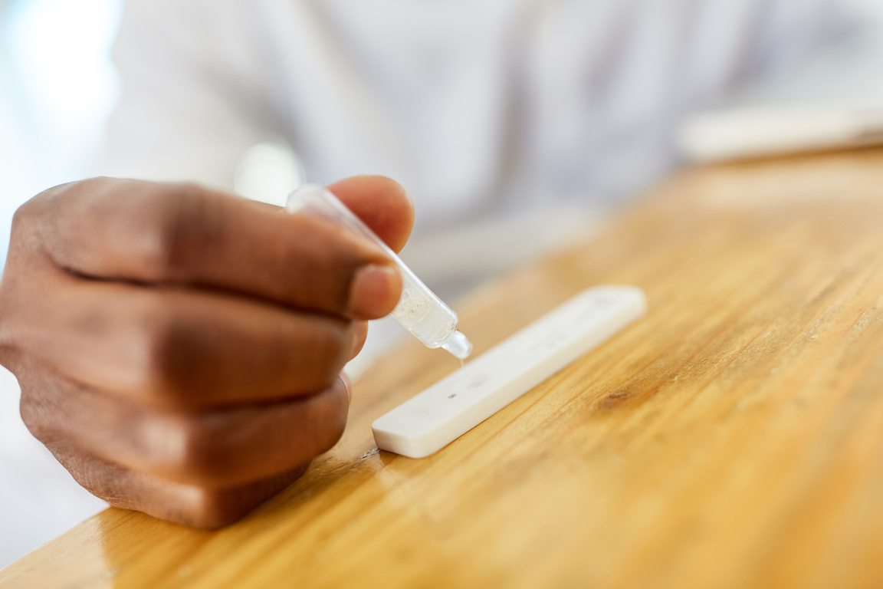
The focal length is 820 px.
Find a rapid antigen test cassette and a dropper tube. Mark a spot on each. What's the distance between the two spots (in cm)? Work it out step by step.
Rapid antigen test cassette: pixel (507, 371), depth: about 16.5 cm
Dropper tube: pixel (414, 290), depth: about 14.9 cm
Offset in the image plane: about 2.4 cm
Depth offset = 16.5 - 14.9 = 1.6 cm
Total distance = sqrt(offset in the image plane^2 + depth offset^2) = sqrt(2.4^2 + 1.6^2) = 2.9 cm
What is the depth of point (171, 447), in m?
0.128
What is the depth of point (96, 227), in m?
0.126
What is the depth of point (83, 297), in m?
0.130
